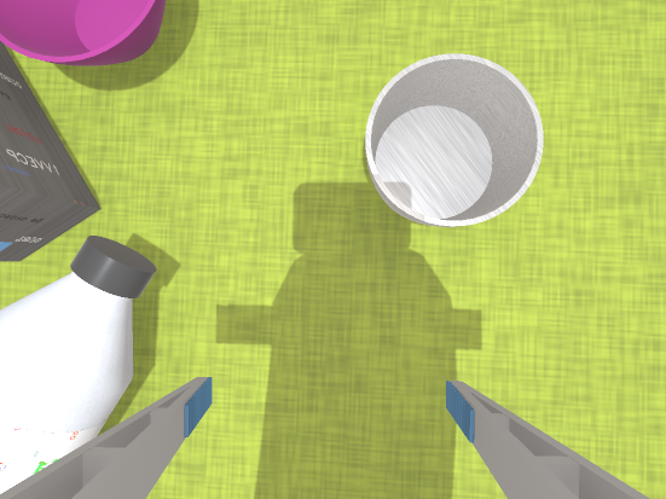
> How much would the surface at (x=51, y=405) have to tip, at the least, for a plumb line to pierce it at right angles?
40°.
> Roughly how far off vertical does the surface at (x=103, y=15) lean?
90°.
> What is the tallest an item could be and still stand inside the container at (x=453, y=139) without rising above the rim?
1.3 inches.
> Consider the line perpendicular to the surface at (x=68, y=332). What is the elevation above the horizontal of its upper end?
53°.
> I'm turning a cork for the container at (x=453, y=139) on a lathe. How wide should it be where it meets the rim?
2.6 inches.
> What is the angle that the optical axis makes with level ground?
87°.
